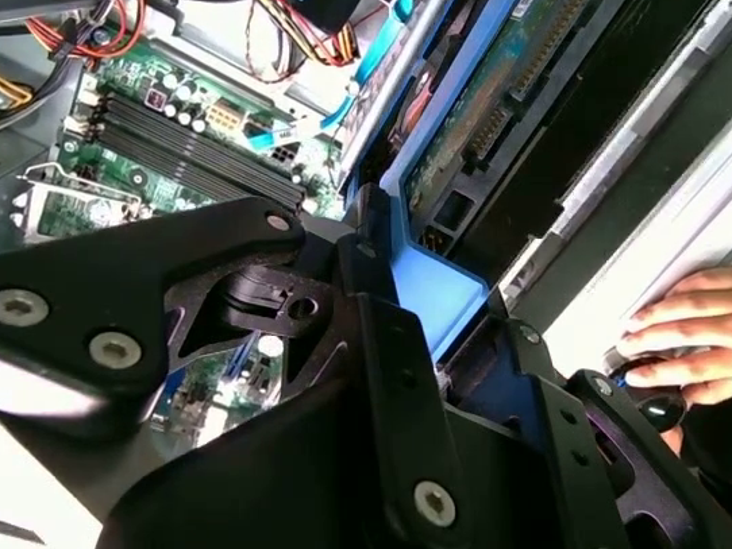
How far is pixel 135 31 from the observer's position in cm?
29.2

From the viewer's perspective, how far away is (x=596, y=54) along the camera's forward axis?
11.4 centimetres

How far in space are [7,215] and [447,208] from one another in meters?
0.310

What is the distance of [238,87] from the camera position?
0.323 m

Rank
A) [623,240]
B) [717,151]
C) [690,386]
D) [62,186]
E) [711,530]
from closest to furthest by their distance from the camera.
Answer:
[711,530], [623,240], [62,186], [717,151], [690,386]

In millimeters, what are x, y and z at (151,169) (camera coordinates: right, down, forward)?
(-136, -67, 342)

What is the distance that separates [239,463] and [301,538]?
0.012 m

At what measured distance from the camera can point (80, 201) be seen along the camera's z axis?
35.4 cm

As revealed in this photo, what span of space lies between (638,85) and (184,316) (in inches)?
4.19

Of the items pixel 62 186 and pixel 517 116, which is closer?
pixel 517 116

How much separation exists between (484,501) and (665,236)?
381 millimetres

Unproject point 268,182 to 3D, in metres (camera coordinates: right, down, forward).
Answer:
(-0.063, -0.059, 0.346)

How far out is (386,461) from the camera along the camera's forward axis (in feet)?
0.219

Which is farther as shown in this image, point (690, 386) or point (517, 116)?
point (690, 386)

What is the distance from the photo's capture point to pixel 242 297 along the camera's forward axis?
106 millimetres

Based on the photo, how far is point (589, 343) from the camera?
0.440 m

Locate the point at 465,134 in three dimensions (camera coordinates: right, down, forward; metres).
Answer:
(0.025, -0.035, 0.132)

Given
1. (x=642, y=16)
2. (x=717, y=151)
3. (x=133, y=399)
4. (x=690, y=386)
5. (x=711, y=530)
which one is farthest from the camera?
(x=690, y=386)

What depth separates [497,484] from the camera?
3.16 inches

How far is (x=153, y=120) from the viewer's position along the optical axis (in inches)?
12.75

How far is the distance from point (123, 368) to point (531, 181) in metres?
0.101

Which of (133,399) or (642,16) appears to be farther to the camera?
(642,16)
